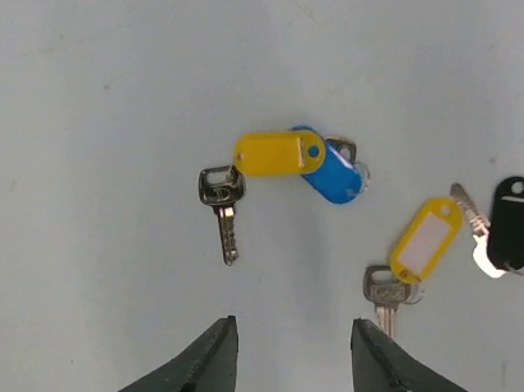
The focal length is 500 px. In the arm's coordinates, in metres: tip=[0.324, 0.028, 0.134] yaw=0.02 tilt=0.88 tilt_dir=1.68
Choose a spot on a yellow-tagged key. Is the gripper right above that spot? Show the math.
Yellow-tagged key: at (279, 153)
Where the gripper would land: (323, 299)
Gap right in the image ≈ -0.020 m
Gap up in the image ≈ 0.076 m
Image right, in the arm's axes = (cos(yaw), sin(yaw)) = (cos(0.02), sin(0.02)) = (1.000, 0.020)
Image up, in the arm's axes = (-sin(yaw), cos(yaw)) = (-0.020, 1.000)
Move = gap right × image right + gap up × image up = -0.020 × (1.000, 0.020) + 0.076 × (-0.020, 1.000) = (-0.022, 0.076) m
New position = tip + move = (0.324, 0.028) + (-0.022, 0.076) = (0.302, 0.104) m
Distance to move = √((-0.022)² + 0.076²) = 0.079 m
Lined up (within 0.02 m)? 0.079 ≥ 0.02, so no
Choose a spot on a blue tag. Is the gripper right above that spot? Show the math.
Blue tag: at (333, 180)
Where the gripper would land: (323, 299)
Gap right in the image ≈ 0.006 m
Gap up in the image ≈ 0.064 m
Image right, in the arm's axes = (cos(yaw), sin(yaw)) = (cos(0.02), sin(0.02)) = (1.000, 0.020)
Image up, in the arm's axes = (-sin(yaw), cos(yaw)) = (-0.020, 1.000)
Move = gap right × image right + gap up × image up = 0.006 × (1.000, 0.020) + 0.064 × (-0.020, 1.000) = (0.005, 0.064) m
New position = tip + move = (0.324, 0.028) + (0.005, 0.064) = (0.329, 0.092) m
Distance to move = √(0.005² + 0.064²) = 0.064 m
Lined up (within 0.02 m)? 0.064 ≥ 0.02, so no
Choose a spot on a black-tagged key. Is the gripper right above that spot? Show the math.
Black-tagged key: at (513, 222)
Where the gripper would land: (323, 299)
Gap right in the image ≈ 0.101 m
Gap up in the image ≈ 0.040 m
Image right, in the arm's axes = (cos(yaw), sin(yaw)) = (cos(0.02), sin(0.02)) = (1.000, 0.020)
Image up, in the arm's axes = (-sin(yaw), cos(yaw)) = (-0.020, 1.000)
Move = gap right × image right + gap up × image up = 0.101 × (1.000, 0.020) + 0.040 × (-0.020, 1.000) = (0.100, 0.042) m
New position = tip + move = (0.324, 0.028) + (0.100, 0.042) = (0.424, 0.070) m
Distance to move = √(0.100² + 0.042²) = 0.108 m
Lined up (within 0.02 m)? 0.108 ≥ 0.02, so no
